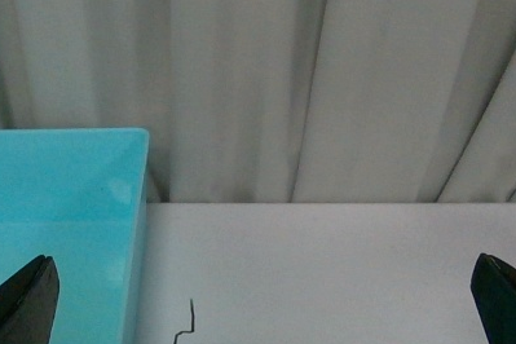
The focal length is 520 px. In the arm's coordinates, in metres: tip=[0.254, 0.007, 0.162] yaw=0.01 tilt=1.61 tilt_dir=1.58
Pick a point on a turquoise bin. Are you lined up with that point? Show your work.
Turquoise bin: pixel (4, 133)
Where the gripper would land, going straight down: below the image
Offset right in the image ≈ -0.186 m
Offset up in the image ≈ 0.324 m
Image right, in the arm's axes = (cos(yaw), sin(yaw)) = (cos(0.01), sin(0.01)) = (1.000, 0.010)
Image up, in the arm's axes = (-sin(yaw), cos(yaw)) = (-0.010, 1.000)
Move = offset right × image right + offset up × image up = -0.186 × (1.000, 0.010) + 0.324 × (-0.010, 1.000) = (-0.189, 0.322) m
New position = tip + move = (0.254, 0.007) + (-0.189, 0.322) = (0.065, 0.329) m
Distance to move = √((-0.189)² + 0.322²) = 0.373 m
Lined up (within 0.02 m)? 0.373 ≥ 0.02, so no
